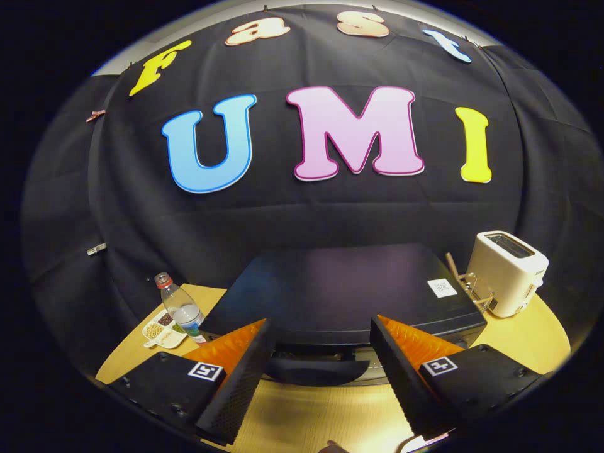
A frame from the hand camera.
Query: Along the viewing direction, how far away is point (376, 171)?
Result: 462 millimeters, roughly.
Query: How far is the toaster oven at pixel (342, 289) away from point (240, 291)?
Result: I'd say 134 millimeters.
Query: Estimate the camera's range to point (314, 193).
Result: 501 millimeters from the camera.
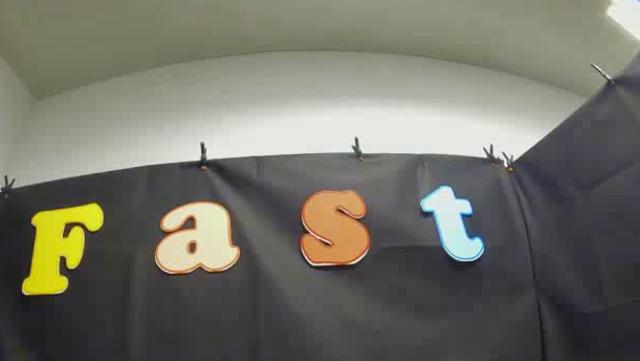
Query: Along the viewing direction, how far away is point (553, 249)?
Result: 886 millimeters, roughly.
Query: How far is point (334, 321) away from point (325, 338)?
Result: I'd say 53 millimeters.
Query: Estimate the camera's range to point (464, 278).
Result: 863 millimeters from the camera.
